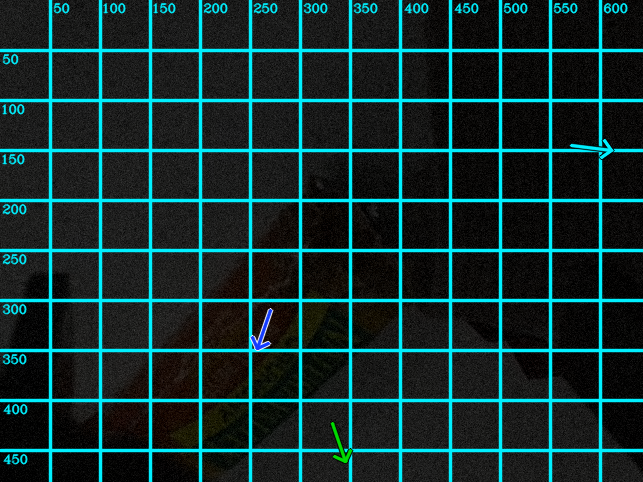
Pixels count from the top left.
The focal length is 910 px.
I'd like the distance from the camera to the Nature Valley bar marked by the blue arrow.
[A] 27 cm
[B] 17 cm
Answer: A
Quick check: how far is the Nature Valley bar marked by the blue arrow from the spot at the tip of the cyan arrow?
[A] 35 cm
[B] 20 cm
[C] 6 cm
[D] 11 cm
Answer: D
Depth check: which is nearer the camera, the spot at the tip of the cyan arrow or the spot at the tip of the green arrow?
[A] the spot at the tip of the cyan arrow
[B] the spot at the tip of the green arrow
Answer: A
